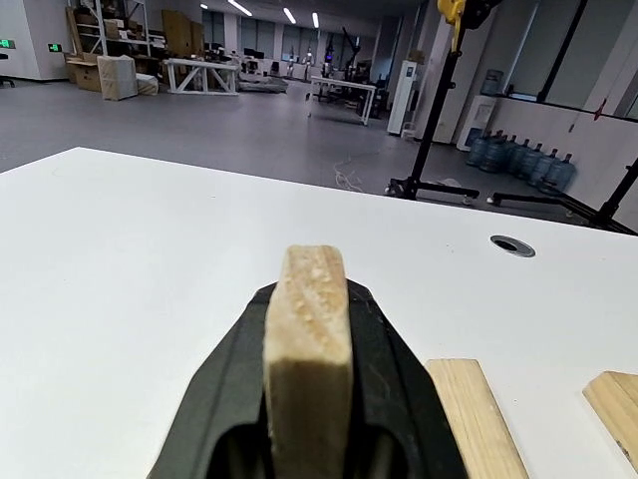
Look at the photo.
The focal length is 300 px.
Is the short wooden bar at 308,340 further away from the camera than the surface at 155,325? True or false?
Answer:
False.
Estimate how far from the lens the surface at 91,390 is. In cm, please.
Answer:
17.3 cm.
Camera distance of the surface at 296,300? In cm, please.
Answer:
6.5 cm.
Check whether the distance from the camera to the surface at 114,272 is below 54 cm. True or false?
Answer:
True.
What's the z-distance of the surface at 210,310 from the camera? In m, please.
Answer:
0.238 m.
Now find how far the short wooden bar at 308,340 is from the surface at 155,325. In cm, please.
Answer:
20.2 cm.
